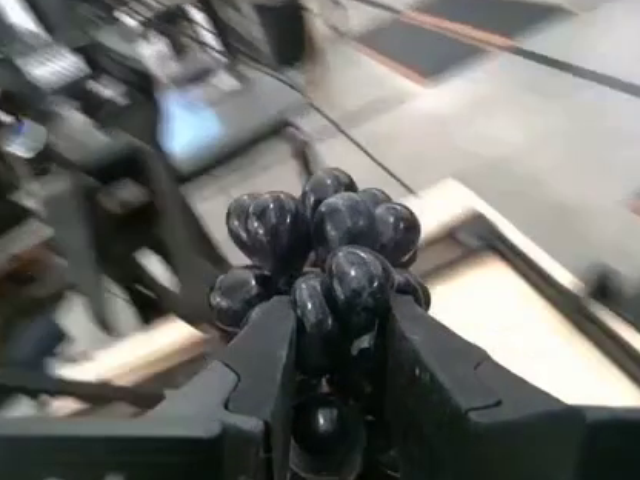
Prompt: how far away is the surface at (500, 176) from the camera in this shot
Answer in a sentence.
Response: The camera is 2.3 meters from the surface at (500, 176).

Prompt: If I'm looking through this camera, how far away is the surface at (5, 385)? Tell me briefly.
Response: About 0.6 meters.

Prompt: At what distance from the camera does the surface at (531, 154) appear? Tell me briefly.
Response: Close to 2.3 meters.

